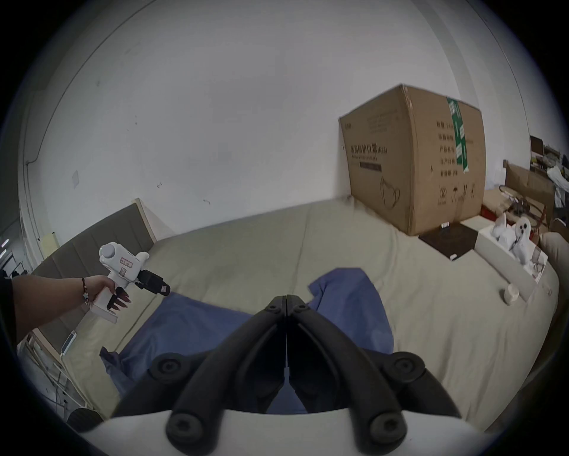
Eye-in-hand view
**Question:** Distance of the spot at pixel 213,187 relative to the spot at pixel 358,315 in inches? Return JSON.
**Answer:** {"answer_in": 40.0}

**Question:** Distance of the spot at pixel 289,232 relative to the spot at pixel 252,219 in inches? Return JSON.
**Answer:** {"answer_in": 13.8}

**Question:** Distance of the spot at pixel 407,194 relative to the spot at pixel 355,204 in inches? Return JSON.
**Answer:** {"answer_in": 15.5}

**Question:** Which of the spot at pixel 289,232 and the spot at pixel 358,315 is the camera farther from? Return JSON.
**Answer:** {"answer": "spot at pixel 289,232"}

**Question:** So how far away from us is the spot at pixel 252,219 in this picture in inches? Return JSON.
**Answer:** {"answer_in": 38.4}

